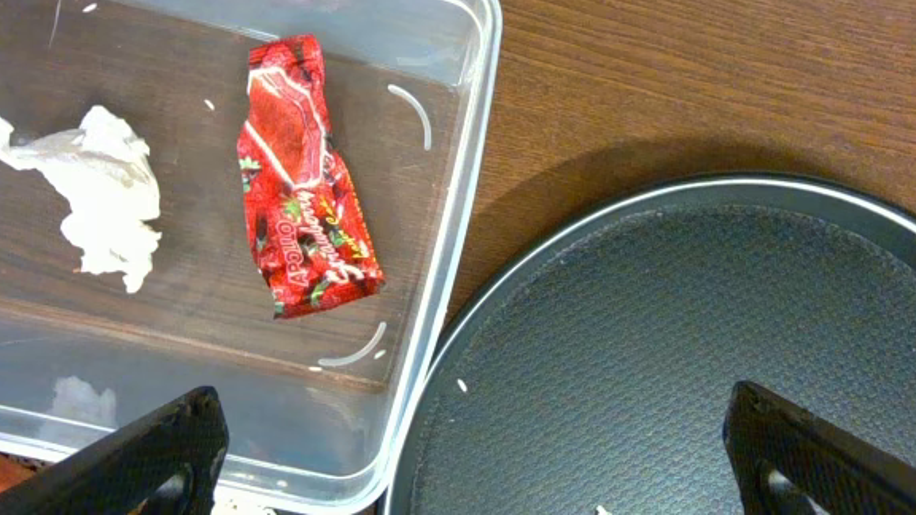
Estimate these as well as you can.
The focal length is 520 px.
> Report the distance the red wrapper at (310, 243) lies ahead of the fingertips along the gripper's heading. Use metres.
0.151m from the fingertips.
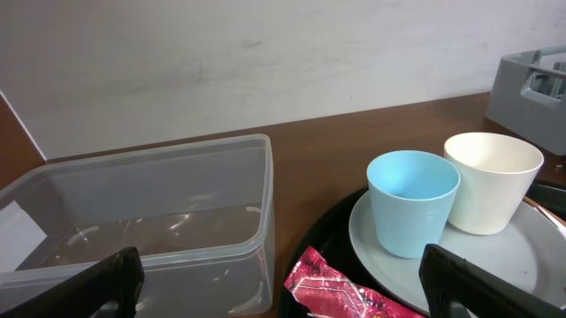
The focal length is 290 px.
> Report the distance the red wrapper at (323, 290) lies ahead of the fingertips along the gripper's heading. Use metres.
0.102m from the fingertips.
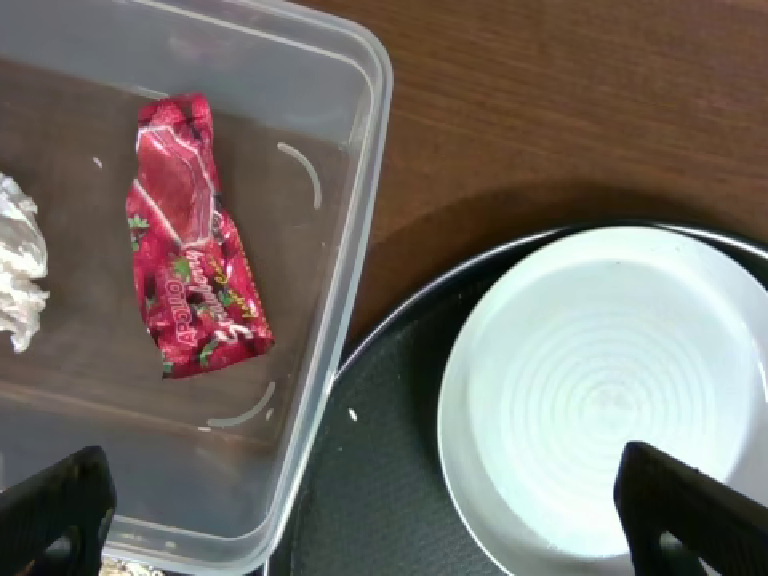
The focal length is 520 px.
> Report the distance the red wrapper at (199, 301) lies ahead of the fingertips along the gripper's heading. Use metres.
0.152m from the fingertips.
